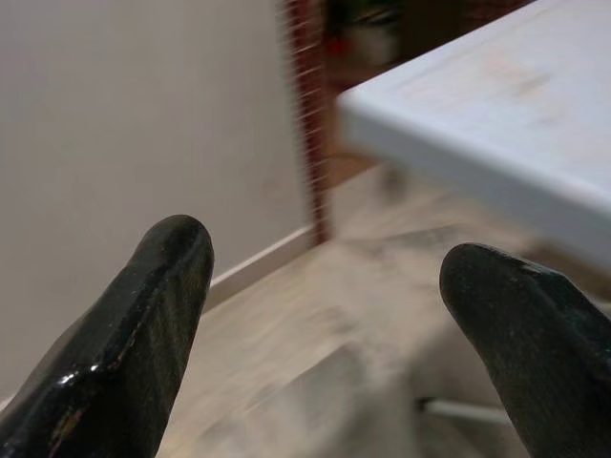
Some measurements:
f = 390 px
[request] Where along the depth axis is point (x=217, y=165), counting from the camera in cm? Just the number.
[reply] 87.1
[request] Need depth of point (x=586, y=204) from the camera. Give it in cm. Just the number.
[reply] 21.8
[request] Say which is nearer to the lens: point (x=574, y=295) or point (x=404, y=411).
[reply] point (x=574, y=295)
[request] Which is closer to the camera if you compare point (x=306, y=200) and point (x=156, y=399)?
[reply] point (x=156, y=399)
[request] From the camera, how far is point (x=537, y=304) in cm? Just the number.
[reply] 6.9
